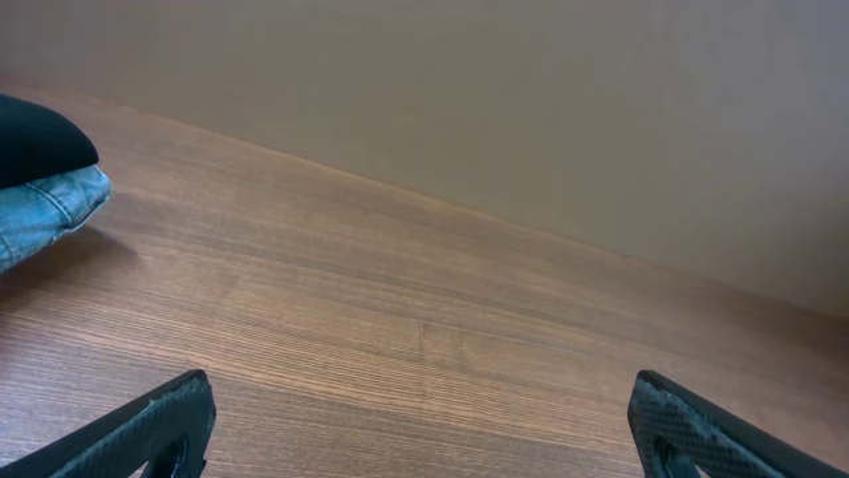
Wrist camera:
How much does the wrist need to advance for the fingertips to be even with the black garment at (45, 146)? 20 centimetres
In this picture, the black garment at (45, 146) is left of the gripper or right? left
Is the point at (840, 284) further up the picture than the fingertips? yes
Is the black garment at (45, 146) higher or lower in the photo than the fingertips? higher
